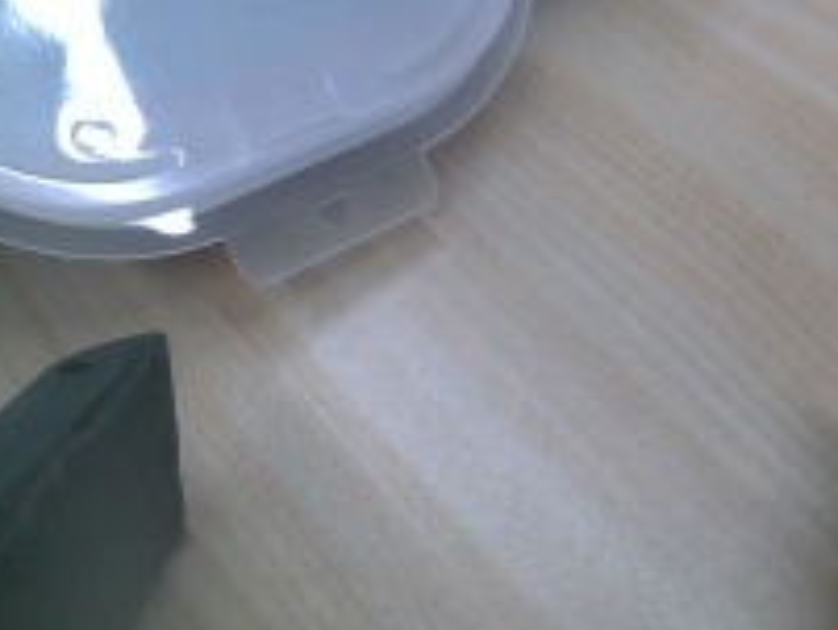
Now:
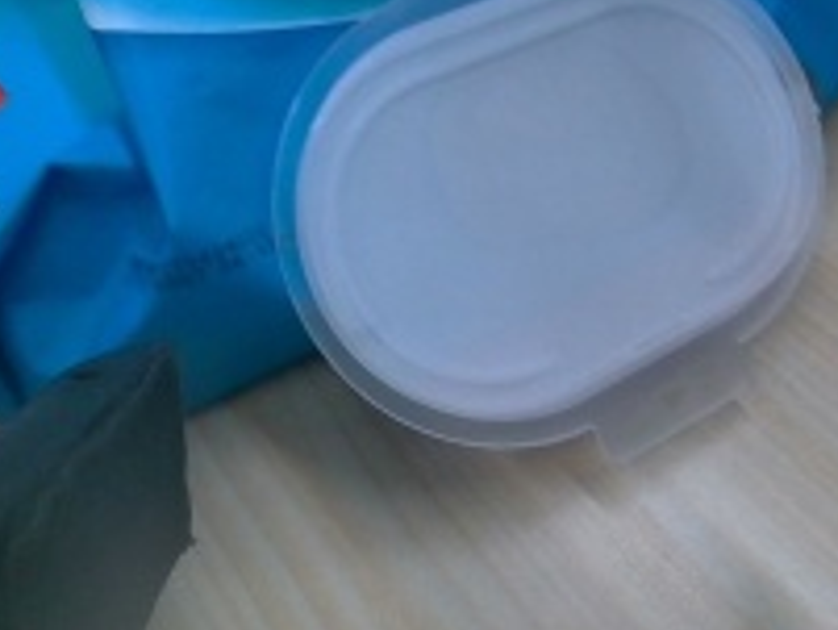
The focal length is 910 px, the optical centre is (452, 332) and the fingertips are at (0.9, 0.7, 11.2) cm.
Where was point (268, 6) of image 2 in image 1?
out of view
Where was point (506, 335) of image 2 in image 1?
[99, 118]
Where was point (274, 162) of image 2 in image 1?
out of view
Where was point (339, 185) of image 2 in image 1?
out of view
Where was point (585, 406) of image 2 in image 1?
[216, 214]
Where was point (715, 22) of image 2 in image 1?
out of view
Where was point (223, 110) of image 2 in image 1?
out of view
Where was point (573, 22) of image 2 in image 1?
out of view
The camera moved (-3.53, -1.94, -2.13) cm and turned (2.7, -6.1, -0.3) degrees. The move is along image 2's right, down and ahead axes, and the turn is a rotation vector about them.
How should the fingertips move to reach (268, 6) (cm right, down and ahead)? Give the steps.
Match in image 1: out of view, so can't triangulate
Depth ~ 11.7 cm
Right of the camera = (x - centre x) * depth / focal length = (268 - 452) * 11.7 / 910 = -2.4 cm
Down from the camera = (y - centre y) * depth / focal length = (6 - 332) * 11.7 / 910 = -4.2 cm
From the fingertips = (right, down, depth) - fingertips = (-2.4, -4.2, 11.7) - (0.9, 0.7, 11.2) = (-3.3, -4.9, 0.5) cm
Between the fingers? no
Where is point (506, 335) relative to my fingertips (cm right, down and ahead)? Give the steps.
Match in image 1: (99, 118)
Lens distortion: small
Without the rotation = (99, 118) rotated by (-2.7, 6.1, 0.3) degrees = (210, 168)
Disparity in x = 210 - 506 = -296 px
Pixels from centre = 210 - 452 = -242 px
Depth = (focal length * move right - pixels from centre * move ahead) / disparity = (910 * (-3.53) - (-242) * (-2.13)) / (-296) = (-3212.3 - 515.46) / (-296) = -3727.76 / (-296) = 12.6 cm
Right of the camera = (x - centre x) * depth / focal length = (506 - 452) * 12.6 / 910 = 0.7 cm
Down from the camera = (y - centre y) * depth / focal length = (335 - 332) * 12.6 / 910 = 0.0 cm
From the fingertips = (right, down, depth) - fingertips = (0.7, 0.0, 12.6) - (0.9, 0.7, 11.2) = (-0.2, -0.7, 1.4) cm
Between the fingers? maybe
